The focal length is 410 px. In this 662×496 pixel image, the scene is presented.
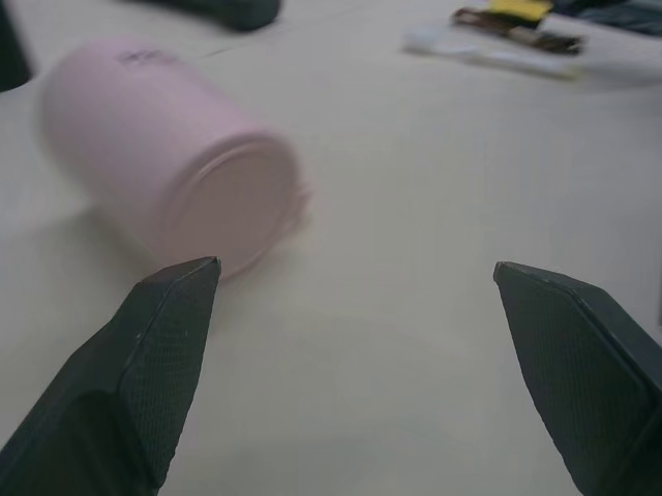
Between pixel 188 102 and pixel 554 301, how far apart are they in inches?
5.90

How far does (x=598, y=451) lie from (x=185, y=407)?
0.071 m

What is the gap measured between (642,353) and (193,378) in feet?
0.257

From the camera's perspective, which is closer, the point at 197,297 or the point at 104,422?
the point at 104,422

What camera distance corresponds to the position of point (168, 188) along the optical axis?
0.478 ft

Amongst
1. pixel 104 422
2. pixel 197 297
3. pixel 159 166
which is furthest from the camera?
pixel 159 166

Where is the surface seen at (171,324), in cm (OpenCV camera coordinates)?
(-2.8, 1.3, 7.1)

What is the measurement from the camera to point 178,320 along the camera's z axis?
74 millimetres

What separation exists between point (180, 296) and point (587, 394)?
72 mm

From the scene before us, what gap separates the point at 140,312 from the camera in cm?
6.7

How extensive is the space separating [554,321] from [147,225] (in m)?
0.136

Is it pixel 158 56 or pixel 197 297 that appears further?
pixel 158 56

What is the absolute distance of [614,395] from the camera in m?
0.060

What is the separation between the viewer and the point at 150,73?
17.7cm

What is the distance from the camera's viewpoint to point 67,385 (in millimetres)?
57

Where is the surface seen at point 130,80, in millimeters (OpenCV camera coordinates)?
(-86, -74, 175)

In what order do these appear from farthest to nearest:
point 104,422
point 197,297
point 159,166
1. point 159,166
2. point 197,297
3. point 104,422

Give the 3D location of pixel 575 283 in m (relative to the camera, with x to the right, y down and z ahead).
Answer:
(0.047, 0.007, 0.077)

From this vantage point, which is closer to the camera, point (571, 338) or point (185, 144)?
point (571, 338)

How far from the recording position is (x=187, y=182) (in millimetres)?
148

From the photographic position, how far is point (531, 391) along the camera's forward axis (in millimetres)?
83

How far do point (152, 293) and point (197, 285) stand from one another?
1.5cm

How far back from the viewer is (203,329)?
0.090m
